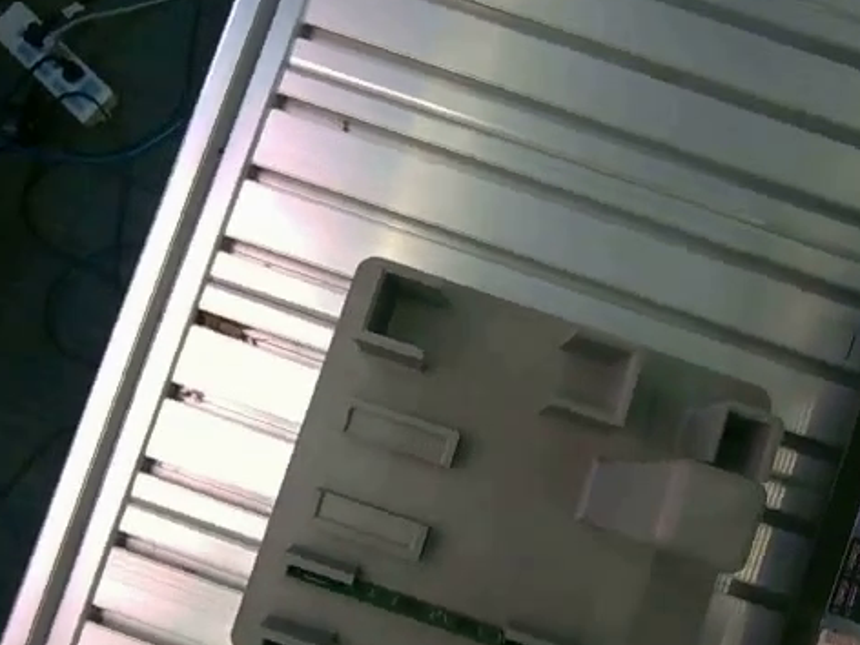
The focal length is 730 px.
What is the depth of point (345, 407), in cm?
34.5
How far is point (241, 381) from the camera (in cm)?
36.5
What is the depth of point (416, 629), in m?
0.351
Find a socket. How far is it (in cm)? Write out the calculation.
Pixel: (66, 77)
Edges: (2, 13), (106, 115)
Size in pixels = √((106 − 2)² + (115 − 13)²) = 146 px
Real size ≈ 23.5 cm
Depth = focal length × real size / size in pixels = 730 × 23.5 / 146 = 117.5 cm
